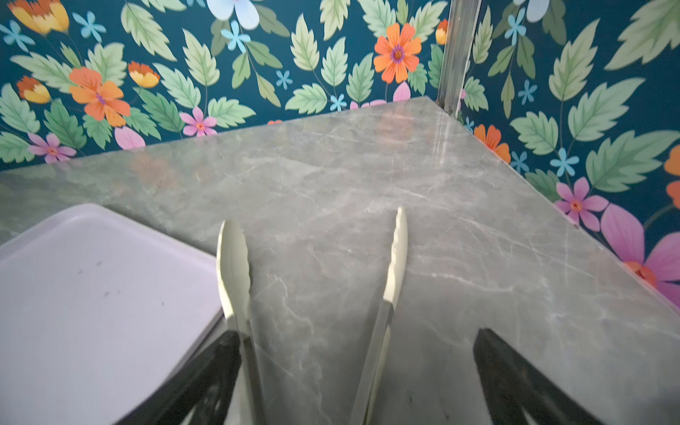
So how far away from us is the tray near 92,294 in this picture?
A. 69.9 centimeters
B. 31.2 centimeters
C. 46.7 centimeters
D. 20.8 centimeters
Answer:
D. 20.8 centimeters
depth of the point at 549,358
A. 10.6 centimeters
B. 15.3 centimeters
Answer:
B. 15.3 centimeters
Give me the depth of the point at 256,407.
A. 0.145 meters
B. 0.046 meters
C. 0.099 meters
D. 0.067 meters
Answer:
A. 0.145 meters
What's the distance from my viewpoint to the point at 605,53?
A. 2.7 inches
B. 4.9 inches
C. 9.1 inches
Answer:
C. 9.1 inches
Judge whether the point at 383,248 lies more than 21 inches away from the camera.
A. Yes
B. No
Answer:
B. No
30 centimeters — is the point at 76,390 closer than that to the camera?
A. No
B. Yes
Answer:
B. Yes
